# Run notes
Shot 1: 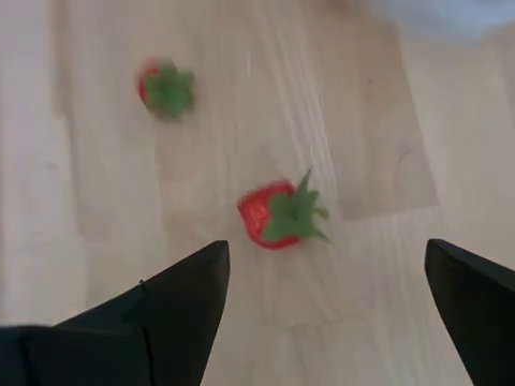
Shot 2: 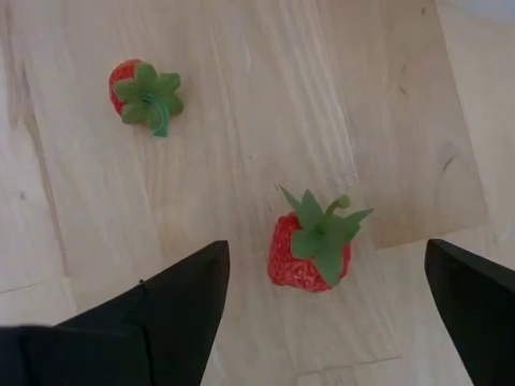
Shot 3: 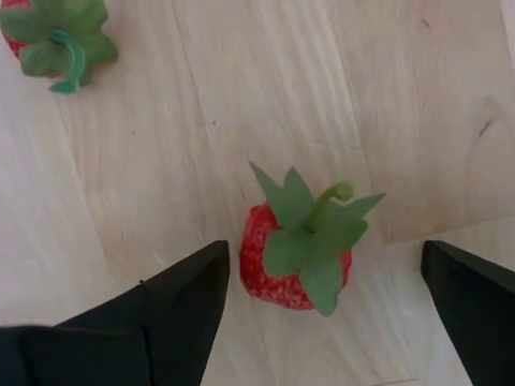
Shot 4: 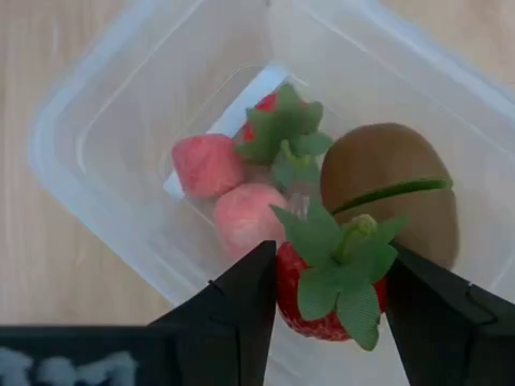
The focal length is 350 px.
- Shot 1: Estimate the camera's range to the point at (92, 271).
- approximately 19.4 centimeters
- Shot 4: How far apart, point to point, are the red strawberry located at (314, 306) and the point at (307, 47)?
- approximately 14.2 centimeters
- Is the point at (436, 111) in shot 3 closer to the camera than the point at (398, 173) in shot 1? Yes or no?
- yes
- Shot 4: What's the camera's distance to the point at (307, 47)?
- approximately 17.8 centimeters
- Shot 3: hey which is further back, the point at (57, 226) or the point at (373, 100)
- the point at (57, 226)
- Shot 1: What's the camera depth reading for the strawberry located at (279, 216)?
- approximately 16.0 centimeters
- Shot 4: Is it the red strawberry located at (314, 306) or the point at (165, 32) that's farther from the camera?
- the point at (165, 32)
